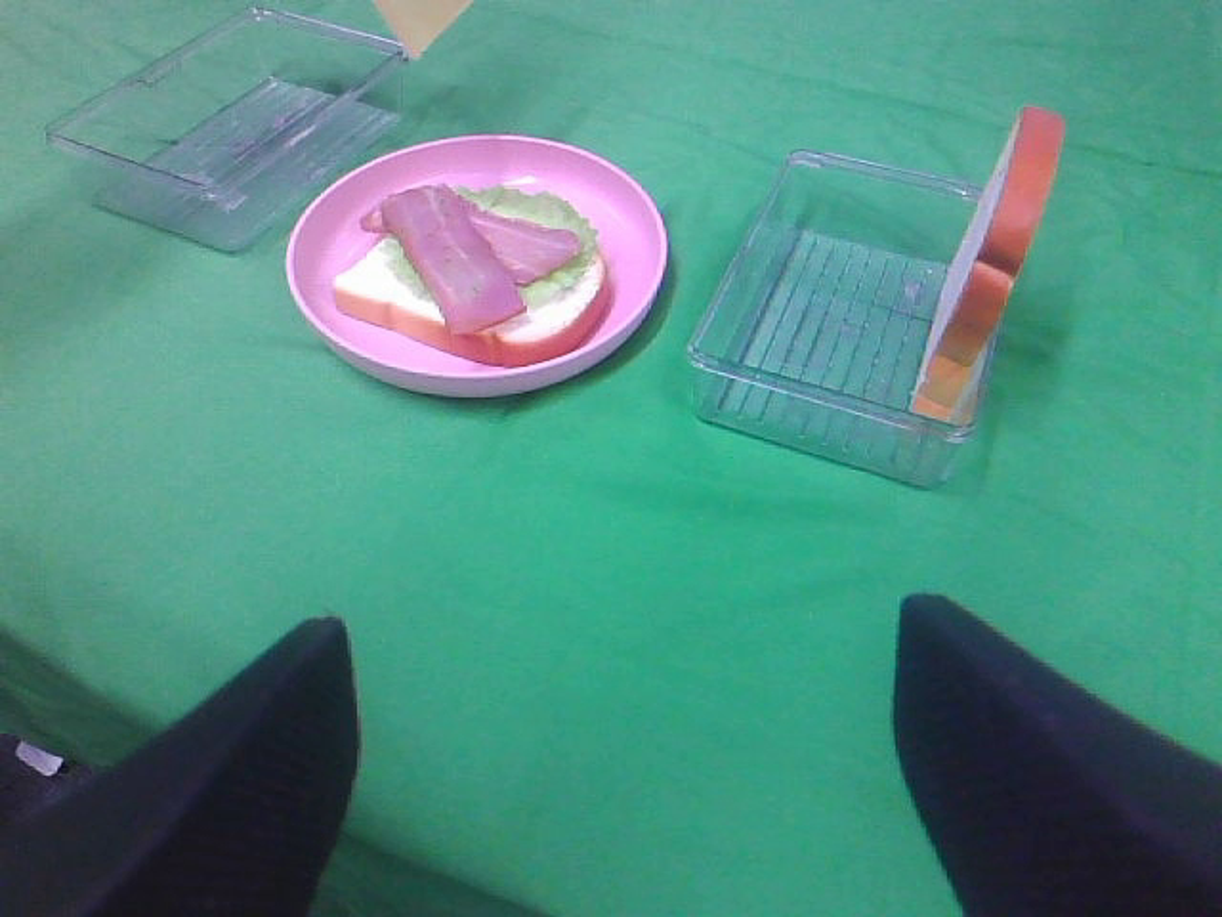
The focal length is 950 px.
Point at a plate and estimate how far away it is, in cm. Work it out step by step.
Pixel: (329, 239)
Edge pixels: (293, 292), (665, 239)
Size in the image = sqrt((665 - 293)^2 + (292 - 239)^2) = 376 px
True size ≈ 20.2 cm
Depth = focal length * true size / size in the image = 950 * 20.2 / 376 = 51.0 cm
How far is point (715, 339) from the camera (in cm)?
48.3
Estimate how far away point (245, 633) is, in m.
0.399
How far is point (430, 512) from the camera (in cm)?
43.8
